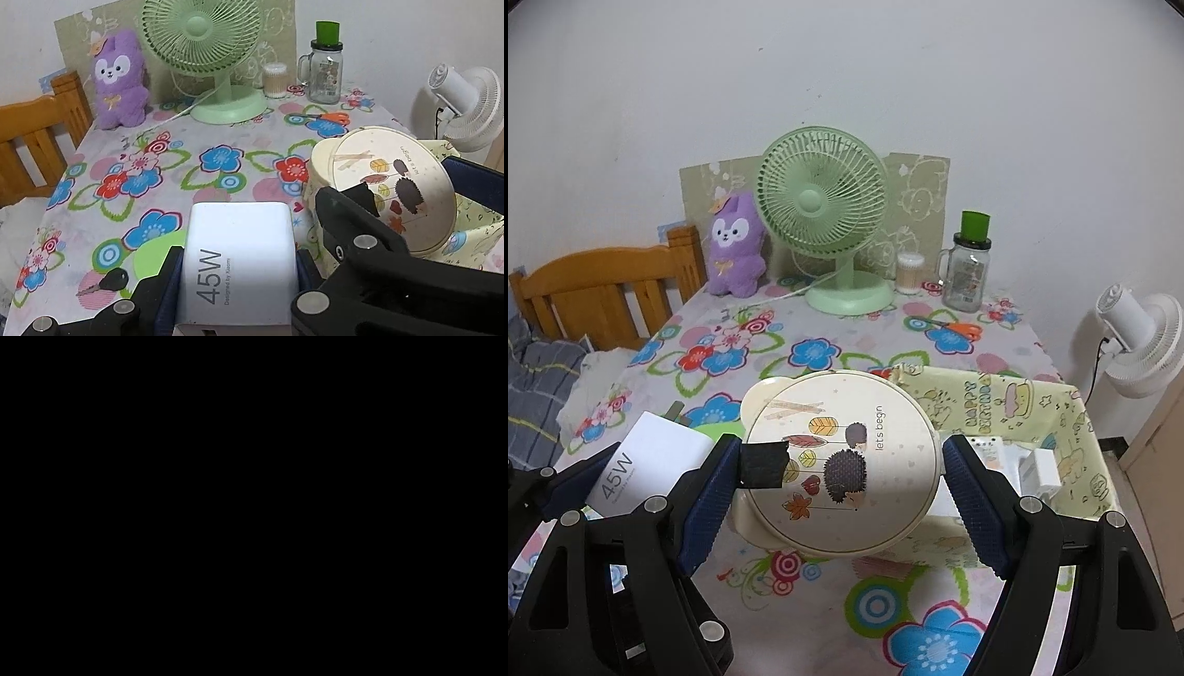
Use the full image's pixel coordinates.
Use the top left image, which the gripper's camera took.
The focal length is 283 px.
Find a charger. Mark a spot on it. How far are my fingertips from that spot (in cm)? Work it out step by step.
Where the fingertips would meet: pixel (237, 254), depth ~ 13.1 cm
Charger: pixel (239, 269), depth ~ 10.0 cm
Forward = object depth - fingertip depth = 10.0 - 13.1 = -3.1 cm
Right of the fingertips ~ 0.1 cm
Down from the fingertips ~ -0.2 cm
Total distance = sqrt(forward**2 + right**2 + down**2) = sqrt((-3.1)**2 + 0.1**2 + (-0.2)**2) = 3.1 cm
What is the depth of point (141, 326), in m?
0.070
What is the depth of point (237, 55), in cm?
46.5
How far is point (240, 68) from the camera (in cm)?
67.7
